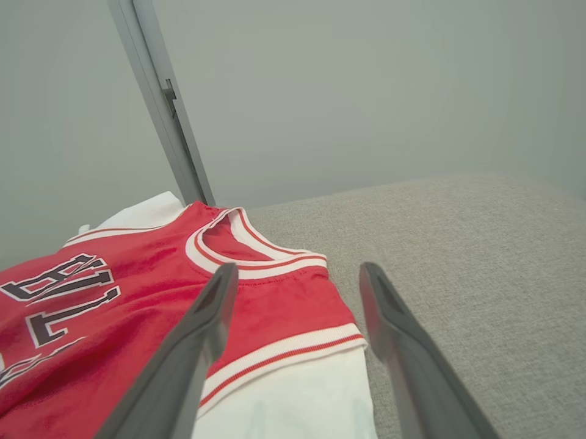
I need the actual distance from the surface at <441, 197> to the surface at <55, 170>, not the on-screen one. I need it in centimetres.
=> 71.1 cm.
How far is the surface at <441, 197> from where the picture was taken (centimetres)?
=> 32.6 cm.
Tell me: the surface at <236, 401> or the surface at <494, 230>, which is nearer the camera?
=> The surface at <236, 401>.
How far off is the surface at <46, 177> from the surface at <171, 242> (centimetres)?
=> 53.0 cm.
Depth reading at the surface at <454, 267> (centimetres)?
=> 21.9 cm.
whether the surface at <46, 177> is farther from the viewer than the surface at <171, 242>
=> Yes.
